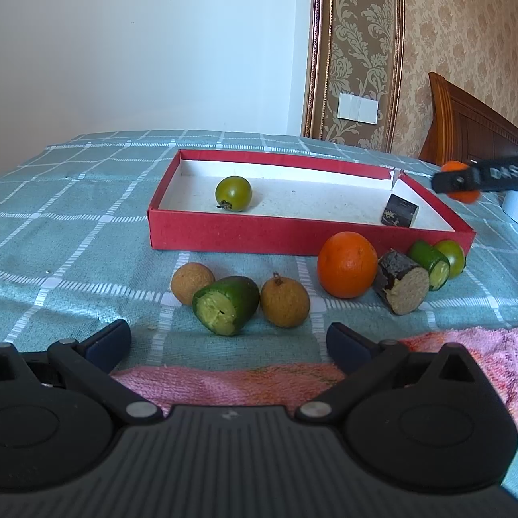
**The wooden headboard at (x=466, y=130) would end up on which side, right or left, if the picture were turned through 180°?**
Left

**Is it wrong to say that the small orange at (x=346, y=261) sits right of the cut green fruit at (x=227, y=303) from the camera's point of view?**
No

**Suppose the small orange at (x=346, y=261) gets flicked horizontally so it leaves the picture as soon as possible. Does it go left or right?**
Right

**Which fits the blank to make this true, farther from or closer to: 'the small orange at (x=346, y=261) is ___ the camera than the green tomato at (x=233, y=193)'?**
Closer to

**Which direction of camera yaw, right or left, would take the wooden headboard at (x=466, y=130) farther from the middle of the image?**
Left

